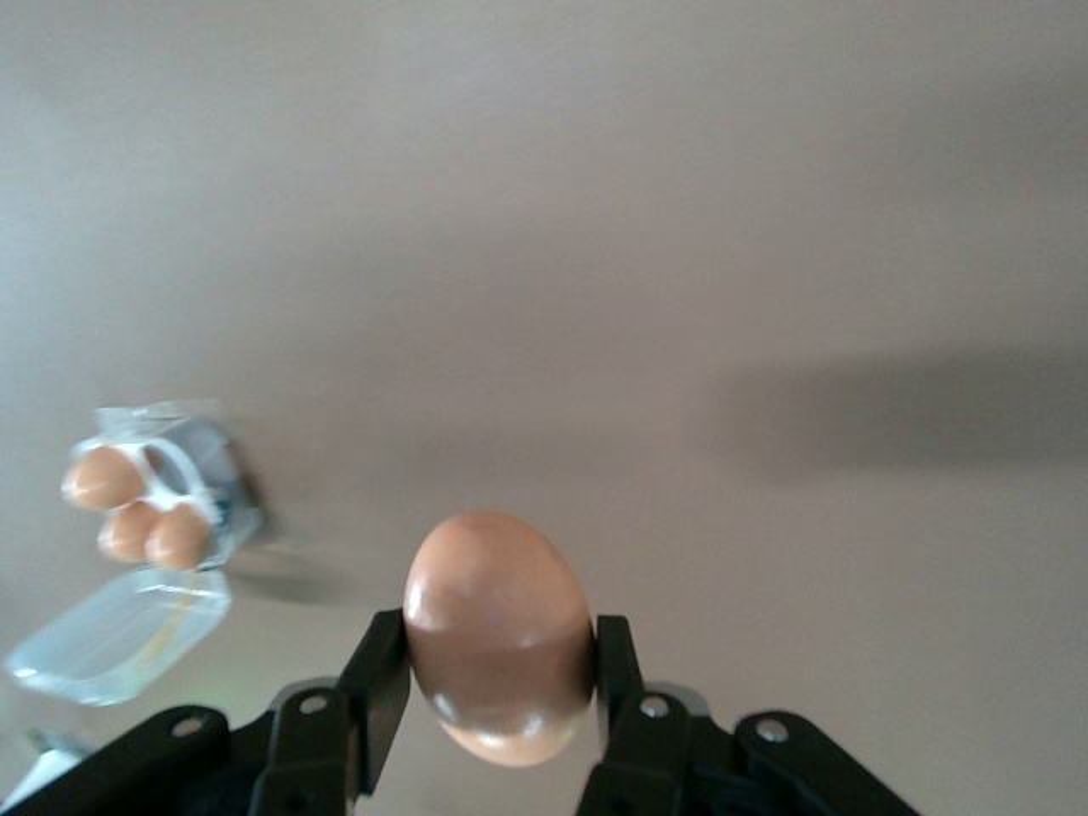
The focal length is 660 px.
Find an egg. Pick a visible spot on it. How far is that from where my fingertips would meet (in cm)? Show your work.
Where the fingertips would meet: at (504, 650), depth ~ 16.4 cm
Egg: at (497, 634), depth ~ 14.9 cm
Forward = object depth - fingertip depth = 14.9 - 16.4 = -1.5 cm
Right of the fingertips ~ -0.1 cm
Down from the fingertips ~ -0.9 cm
Total distance = sqrt(forward**2 + right**2 + down**2) = sqrt((-1.5)**2 + (-0.1)**2 + (-0.9)**2) = 1.8 cm
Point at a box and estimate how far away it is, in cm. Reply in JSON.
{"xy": [153, 497], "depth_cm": 42.9}
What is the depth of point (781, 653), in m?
0.337
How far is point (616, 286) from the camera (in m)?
0.277
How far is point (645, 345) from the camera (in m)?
0.285
